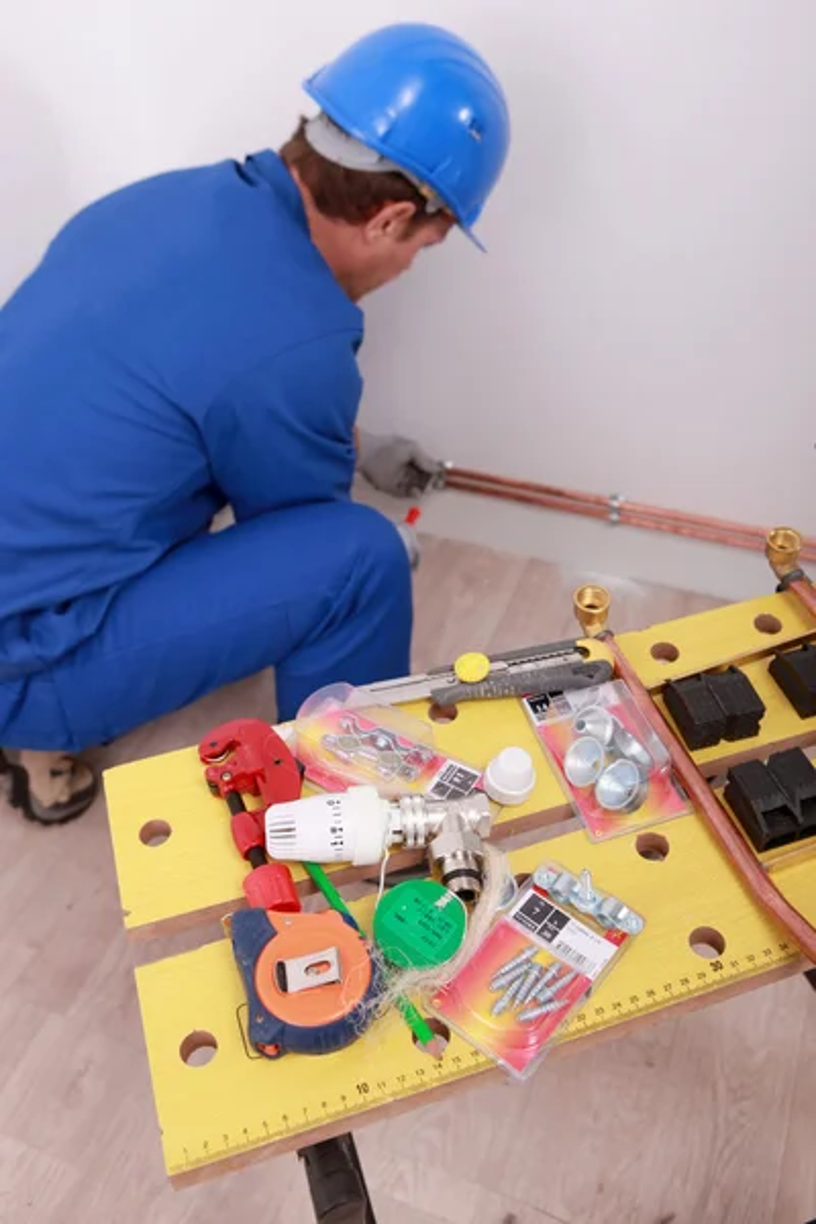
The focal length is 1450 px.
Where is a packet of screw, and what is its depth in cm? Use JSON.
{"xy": [537, 967], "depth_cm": 73.6}
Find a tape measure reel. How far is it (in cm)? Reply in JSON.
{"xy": [304, 980], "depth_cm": 70.9}
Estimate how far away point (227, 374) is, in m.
0.99
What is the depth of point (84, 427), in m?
1.00
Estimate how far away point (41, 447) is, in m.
1.00
